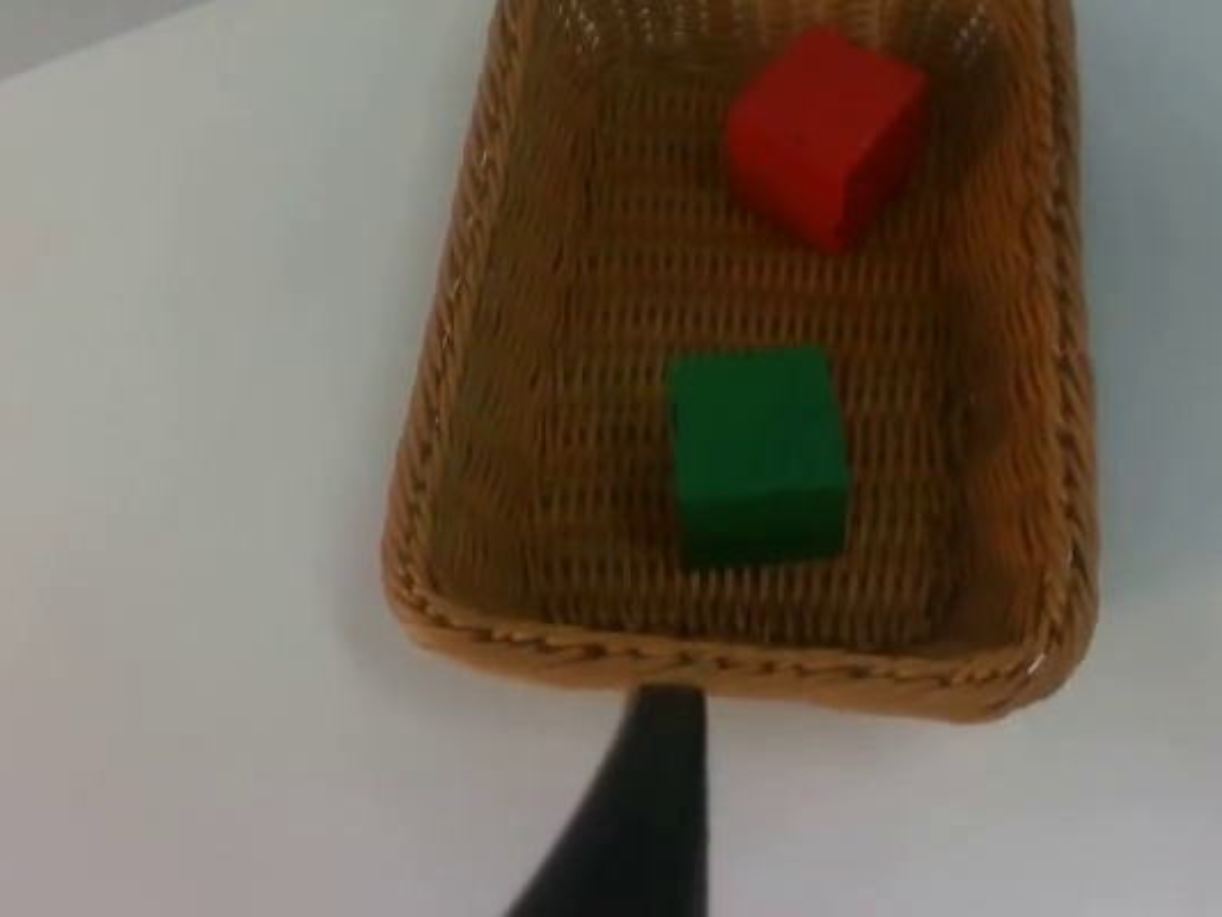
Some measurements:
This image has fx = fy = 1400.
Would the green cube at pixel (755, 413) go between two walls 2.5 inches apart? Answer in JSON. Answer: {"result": true}
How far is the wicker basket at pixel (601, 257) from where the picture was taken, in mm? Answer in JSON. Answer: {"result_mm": 500}
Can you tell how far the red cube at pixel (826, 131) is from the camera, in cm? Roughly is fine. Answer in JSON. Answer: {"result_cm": 46}
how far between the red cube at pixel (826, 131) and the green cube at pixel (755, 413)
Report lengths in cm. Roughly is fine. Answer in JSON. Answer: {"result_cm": 11}
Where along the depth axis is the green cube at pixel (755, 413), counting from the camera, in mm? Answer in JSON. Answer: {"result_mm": 406}
